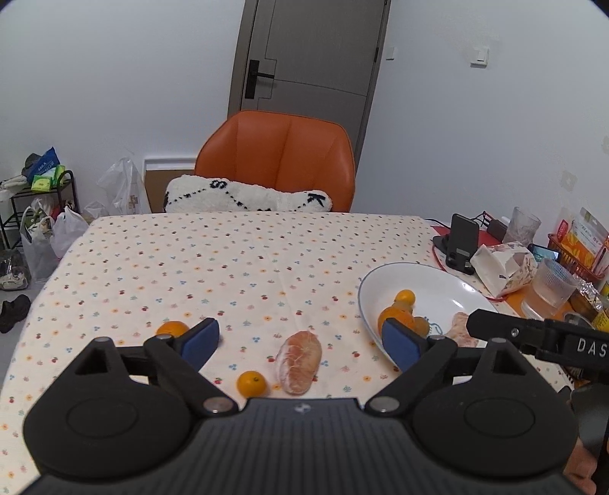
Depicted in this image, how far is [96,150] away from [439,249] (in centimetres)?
181.6

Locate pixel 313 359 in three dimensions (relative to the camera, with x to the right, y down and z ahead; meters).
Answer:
(0.010, 0.099, 0.255)

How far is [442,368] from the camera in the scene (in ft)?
0.239

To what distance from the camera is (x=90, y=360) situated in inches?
2.70

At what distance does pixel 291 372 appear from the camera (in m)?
0.229

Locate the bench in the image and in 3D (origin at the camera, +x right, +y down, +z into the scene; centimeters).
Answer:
(228, 259), at (-10.2, 0.7, 38.6)

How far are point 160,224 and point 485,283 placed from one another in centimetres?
57.3

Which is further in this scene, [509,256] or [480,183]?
[480,183]

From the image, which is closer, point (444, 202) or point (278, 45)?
point (444, 202)

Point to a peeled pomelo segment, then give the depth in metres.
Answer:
[300,361], 0.244 metres

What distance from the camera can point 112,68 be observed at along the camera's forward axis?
106.7 centimetres

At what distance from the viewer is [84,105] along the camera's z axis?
43.76 inches

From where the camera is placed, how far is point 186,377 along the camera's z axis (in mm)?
69

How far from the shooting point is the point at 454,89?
3.200ft

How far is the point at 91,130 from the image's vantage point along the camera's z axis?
1.213 meters

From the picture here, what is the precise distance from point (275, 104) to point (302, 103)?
0.163 m

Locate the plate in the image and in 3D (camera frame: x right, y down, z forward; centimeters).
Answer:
(429, 282), at (17.8, 3.9, 36.7)

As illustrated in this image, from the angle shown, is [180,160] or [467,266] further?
[180,160]

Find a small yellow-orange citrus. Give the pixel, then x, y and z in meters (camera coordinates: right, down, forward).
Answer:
(251, 383), at (-0.041, 0.105, 0.213)

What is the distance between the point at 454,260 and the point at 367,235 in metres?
0.171

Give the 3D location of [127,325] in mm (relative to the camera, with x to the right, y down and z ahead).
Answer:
(-187, 75, 254)

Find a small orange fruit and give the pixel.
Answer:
[171,328]
